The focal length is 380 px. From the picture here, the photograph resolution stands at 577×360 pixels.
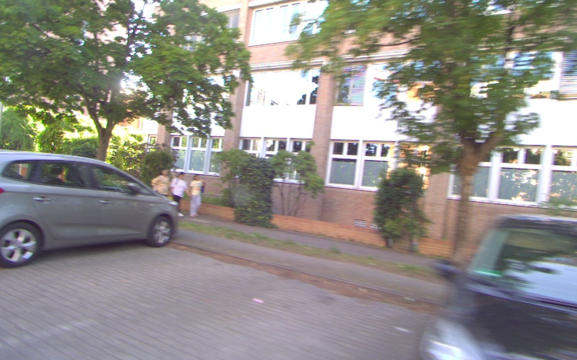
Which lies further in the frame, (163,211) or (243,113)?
(243,113)

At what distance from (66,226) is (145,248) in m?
1.87

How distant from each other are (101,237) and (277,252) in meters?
3.52

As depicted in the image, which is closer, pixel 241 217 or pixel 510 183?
pixel 241 217

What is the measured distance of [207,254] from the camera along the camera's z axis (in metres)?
7.38

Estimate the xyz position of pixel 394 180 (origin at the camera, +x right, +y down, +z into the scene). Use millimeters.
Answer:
(3033, 20, 10951)

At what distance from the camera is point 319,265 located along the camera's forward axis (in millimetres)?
7107

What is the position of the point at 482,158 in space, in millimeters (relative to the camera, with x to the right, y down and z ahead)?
(3741, -396, 7399)

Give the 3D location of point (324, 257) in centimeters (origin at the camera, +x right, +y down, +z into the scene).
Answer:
(80, 164, 830)

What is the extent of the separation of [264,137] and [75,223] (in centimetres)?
1470

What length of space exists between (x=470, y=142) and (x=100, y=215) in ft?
22.7

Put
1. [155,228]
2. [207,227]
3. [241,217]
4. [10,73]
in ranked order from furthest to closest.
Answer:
[241,217], [207,227], [10,73], [155,228]

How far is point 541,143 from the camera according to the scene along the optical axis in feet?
45.9

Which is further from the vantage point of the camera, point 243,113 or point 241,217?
point 243,113

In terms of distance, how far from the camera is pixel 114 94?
13.8 meters

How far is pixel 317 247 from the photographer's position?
31.6 ft

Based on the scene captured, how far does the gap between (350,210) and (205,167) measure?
934 cm

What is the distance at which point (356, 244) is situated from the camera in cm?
1164

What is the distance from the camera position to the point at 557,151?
48.3 ft

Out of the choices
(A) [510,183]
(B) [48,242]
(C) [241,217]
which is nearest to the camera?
(B) [48,242]

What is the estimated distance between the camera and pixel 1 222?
198 inches

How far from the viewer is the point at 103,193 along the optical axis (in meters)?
6.49

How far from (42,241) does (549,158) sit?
51.2 feet
